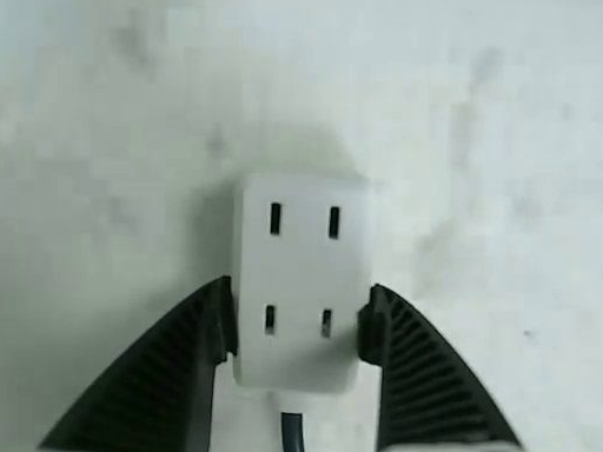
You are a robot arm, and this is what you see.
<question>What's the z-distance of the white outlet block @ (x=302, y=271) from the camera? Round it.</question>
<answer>12 centimeters</answer>
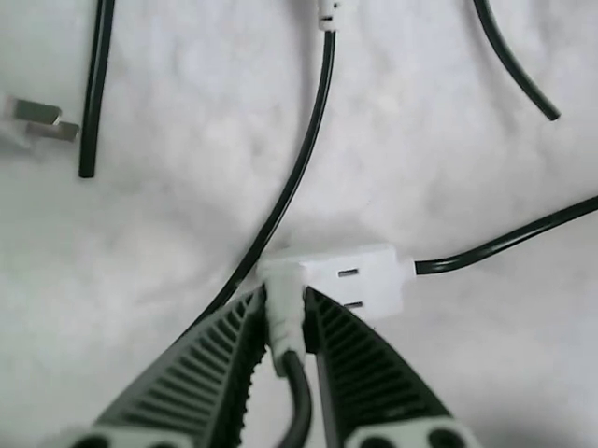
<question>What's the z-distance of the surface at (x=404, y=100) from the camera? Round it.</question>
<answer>15 centimeters</answer>
